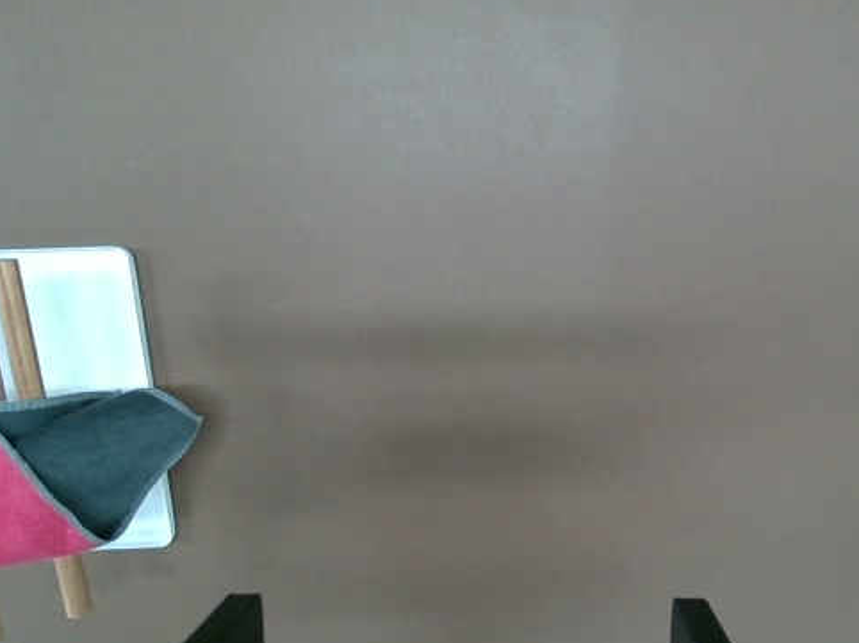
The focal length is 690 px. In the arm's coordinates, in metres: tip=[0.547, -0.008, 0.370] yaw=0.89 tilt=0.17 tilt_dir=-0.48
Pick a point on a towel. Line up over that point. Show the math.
Towel: pixel (49, 476)
Where the gripper would land: (483, 306)
Offset right in the picture ≈ -0.267 m
Offset up in the picture ≈ -0.074 m
Picture right, in the arm's axes = (cos(yaw), sin(yaw)) = (cos(0.89), sin(0.89)) = (0.629, 0.777)
Picture up, in the arm's axes = (-sin(yaw), cos(yaw)) = (-0.777, 0.629)
Move = offset right × picture right + offset up × picture up = -0.267 × (0.629, 0.777) + (-0.074) × (-0.777, 0.629) = (-0.110, -0.254) m
Target = tip + move = (0.547, -0.008) + (-0.110, -0.254) = (0.437, -0.262) m
Length of the move = √((-0.110)² + (-0.254)²) = 0.277 m
Lined up to begin with (within 0.02 m)? 0.277 ≥ 0.02, so no
